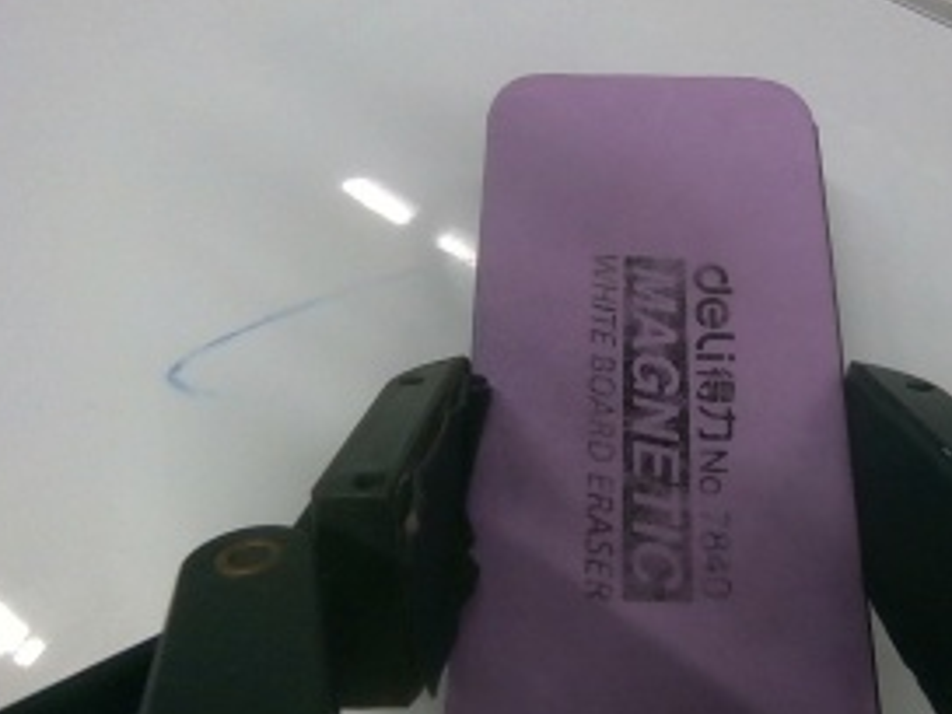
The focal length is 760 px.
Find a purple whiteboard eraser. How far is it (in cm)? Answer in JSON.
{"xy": [659, 673], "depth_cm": 8.0}
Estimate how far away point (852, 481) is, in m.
0.087
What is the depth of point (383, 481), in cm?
6.9
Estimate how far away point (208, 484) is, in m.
0.122
